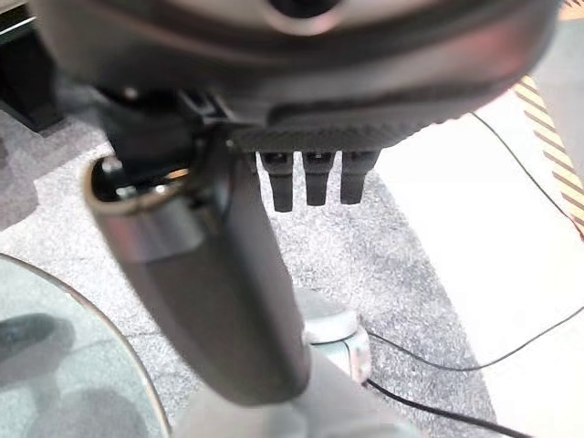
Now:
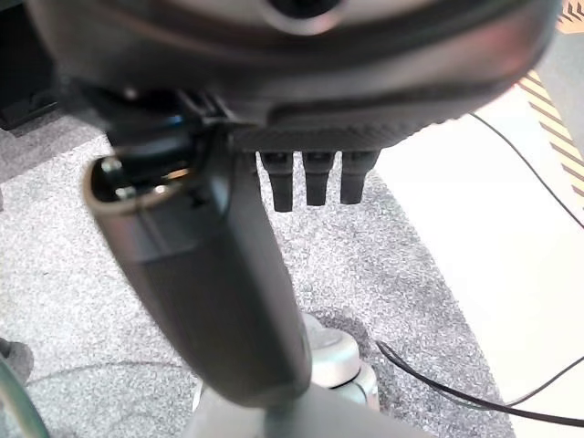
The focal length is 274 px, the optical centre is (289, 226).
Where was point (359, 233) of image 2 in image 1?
[354, 219]
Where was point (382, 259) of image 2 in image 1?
[374, 242]
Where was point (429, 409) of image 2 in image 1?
[413, 369]
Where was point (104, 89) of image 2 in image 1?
on the gripper
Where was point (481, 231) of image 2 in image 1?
[465, 215]
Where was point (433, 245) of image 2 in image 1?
[421, 229]
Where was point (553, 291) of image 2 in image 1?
[528, 269]
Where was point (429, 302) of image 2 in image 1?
[415, 279]
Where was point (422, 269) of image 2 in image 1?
[410, 250]
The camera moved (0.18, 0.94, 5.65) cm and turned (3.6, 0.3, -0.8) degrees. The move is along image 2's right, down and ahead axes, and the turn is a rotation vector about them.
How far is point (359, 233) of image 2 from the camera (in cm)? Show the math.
Same point in image 1: (354, 219)
Lens distortion: small
With the camera's turn undone = (354, 219) rotated by (-3.6, -0.3, 0.8) degrees = (352, 237)
Disparity in x = 352 - 359 = -7 px, too small to triangulate
Estimated depth ≈ 46.2 cm
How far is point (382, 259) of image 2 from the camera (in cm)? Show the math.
Same point in image 1: (374, 242)
Lens distortion: small
With the camera's turn undone = (374, 242) rotated by (-3.6, -0.3, 0.8) degrees = (373, 261)
Disparity in x = 373 - 382 = -9 px, too small to triangulate
Estimated depth ≈ 45.2 cm
